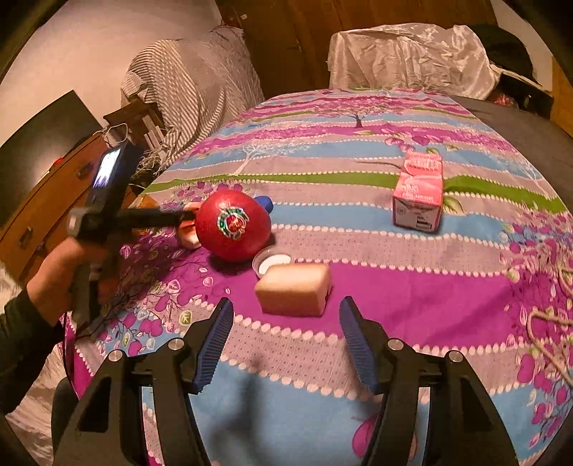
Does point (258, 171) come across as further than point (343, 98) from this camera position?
No

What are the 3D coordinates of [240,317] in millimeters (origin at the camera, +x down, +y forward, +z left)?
(59, 173, 38)

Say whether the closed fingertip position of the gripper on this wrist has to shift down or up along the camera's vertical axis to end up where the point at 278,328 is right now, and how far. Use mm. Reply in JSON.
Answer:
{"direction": "down", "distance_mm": 26}

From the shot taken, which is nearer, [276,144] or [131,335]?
[131,335]

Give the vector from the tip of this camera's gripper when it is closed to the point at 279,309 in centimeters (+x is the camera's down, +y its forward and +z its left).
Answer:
(1.2, 3.3, 0.6)

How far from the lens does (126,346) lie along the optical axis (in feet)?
0.550

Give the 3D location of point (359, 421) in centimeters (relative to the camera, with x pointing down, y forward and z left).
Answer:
(10.7, 9.6, -4.4)

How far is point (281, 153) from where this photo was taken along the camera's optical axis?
412mm

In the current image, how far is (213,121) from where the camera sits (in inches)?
49.59

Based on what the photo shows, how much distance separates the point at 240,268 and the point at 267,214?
61 mm

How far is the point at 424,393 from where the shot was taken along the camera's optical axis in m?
0.095

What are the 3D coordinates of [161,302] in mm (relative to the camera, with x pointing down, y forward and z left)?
(61, 201, 134)

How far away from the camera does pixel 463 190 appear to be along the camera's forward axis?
0.218 m

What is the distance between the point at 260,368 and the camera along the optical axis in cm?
13.7

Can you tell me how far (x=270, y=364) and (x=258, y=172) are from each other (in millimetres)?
323

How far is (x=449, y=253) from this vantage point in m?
0.167

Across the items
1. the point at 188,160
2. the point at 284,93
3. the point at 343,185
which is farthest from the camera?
the point at 284,93

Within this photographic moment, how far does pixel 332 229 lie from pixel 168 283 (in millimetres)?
191

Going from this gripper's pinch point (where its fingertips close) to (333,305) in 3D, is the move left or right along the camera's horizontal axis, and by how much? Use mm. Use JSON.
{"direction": "right", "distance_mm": 35}

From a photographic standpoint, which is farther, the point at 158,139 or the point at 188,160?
the point at 158,139

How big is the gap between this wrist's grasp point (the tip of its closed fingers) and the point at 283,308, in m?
0.033

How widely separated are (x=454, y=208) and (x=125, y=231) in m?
0.370

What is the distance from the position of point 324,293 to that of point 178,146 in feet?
4.397

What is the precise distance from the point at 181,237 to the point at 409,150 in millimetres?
387

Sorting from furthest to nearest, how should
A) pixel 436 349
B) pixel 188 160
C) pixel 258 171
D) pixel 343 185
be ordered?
1. pixel 188 160
2. pixel 258 171
3. pixel 343 185
4. pixel 436 349

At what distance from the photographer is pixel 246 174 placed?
382 millimetres

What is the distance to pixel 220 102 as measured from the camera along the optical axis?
1.308 m
